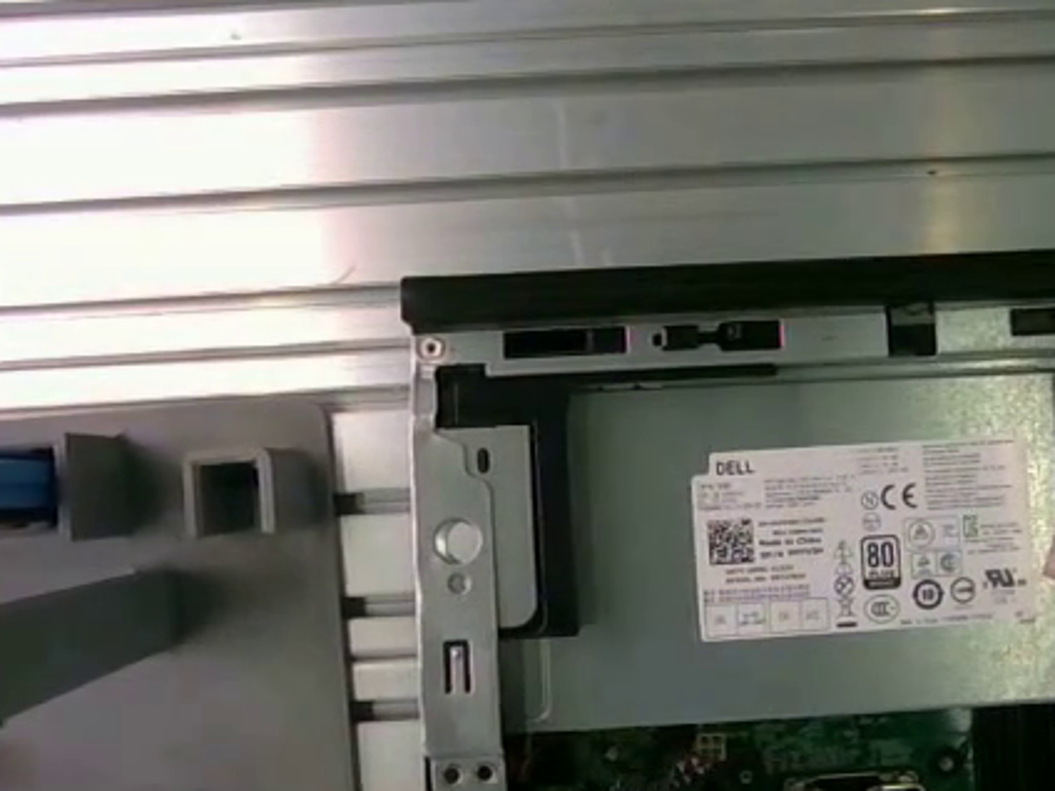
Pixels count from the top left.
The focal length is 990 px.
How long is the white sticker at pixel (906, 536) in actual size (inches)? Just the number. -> 3.0
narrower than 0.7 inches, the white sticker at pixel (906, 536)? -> no
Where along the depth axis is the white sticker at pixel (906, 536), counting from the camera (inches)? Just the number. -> 8.8
